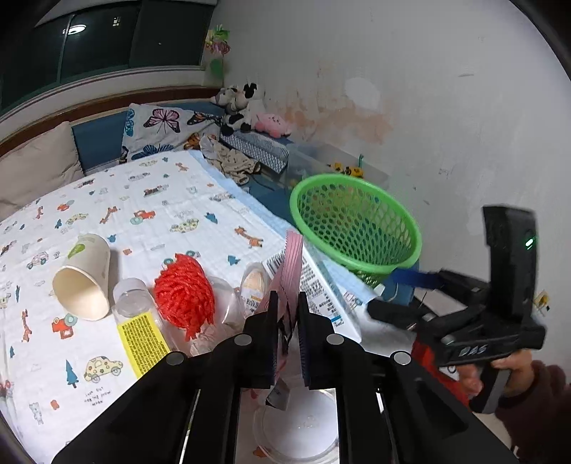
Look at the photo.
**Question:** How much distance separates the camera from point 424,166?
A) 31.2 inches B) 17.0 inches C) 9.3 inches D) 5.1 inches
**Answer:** A

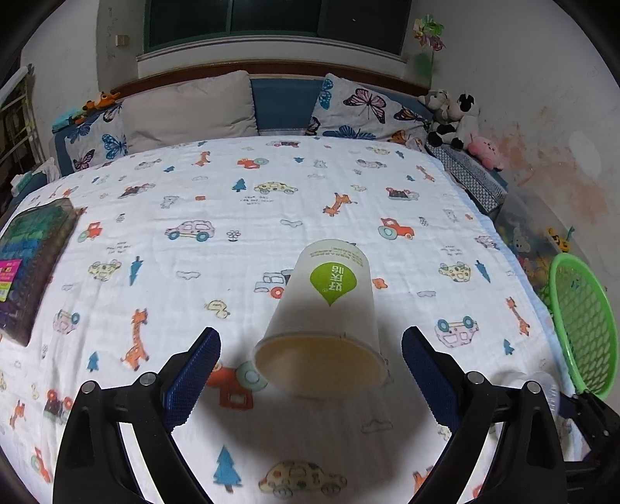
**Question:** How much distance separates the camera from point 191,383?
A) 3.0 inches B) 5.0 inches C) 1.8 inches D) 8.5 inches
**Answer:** A

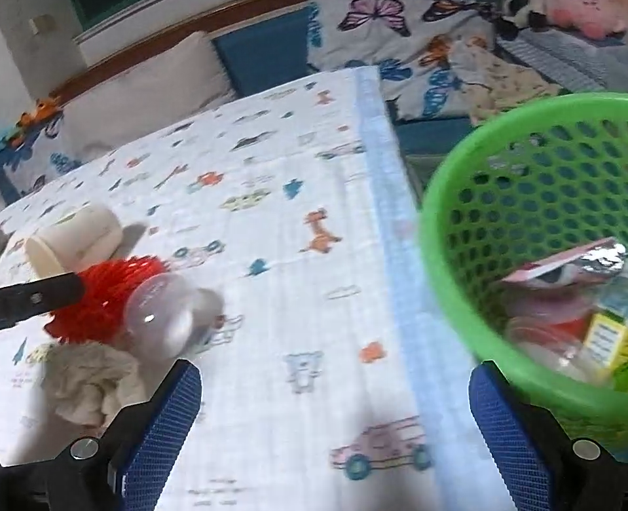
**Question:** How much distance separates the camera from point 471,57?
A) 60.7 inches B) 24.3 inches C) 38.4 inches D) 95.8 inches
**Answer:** C

